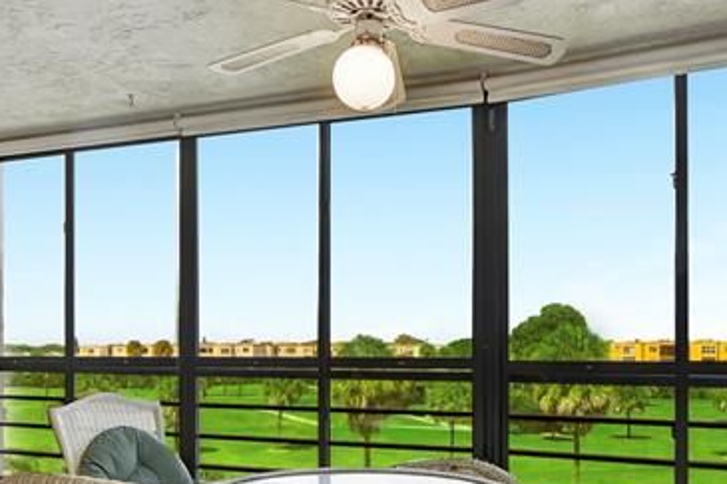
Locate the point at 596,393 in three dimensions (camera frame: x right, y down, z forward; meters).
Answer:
(1.17, 0.76, 3.96)

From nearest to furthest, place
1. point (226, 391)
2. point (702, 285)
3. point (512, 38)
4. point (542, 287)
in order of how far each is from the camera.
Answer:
1. point (512, 38)
2. point (702, 285)
3. point (542, 287)
4. point (226, 391)

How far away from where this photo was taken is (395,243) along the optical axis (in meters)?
5.08

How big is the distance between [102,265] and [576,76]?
302 centimetres

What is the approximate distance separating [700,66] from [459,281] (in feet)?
4.64

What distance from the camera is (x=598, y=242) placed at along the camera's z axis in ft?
15.5

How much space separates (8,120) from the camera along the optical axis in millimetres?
4883

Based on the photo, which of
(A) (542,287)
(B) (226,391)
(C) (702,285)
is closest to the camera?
(C) (702,285)

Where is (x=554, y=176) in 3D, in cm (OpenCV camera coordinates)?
(104, -34, 438)

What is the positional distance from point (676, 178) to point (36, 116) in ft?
11.4

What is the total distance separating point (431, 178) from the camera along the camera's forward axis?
5269 mm

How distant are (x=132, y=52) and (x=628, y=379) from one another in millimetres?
2583

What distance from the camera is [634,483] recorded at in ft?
29.2

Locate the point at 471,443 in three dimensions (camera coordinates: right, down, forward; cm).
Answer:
(51, 95, 372)

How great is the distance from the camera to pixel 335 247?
420cm

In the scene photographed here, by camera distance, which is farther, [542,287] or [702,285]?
[542,287]

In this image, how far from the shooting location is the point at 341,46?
11.6 ft

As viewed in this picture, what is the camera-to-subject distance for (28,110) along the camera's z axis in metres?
4.67

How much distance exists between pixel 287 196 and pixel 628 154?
205cm

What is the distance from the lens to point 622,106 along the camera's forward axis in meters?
5.03

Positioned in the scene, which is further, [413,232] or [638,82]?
[413,232]

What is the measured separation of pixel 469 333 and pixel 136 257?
2263mm

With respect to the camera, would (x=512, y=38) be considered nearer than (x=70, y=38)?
Yes
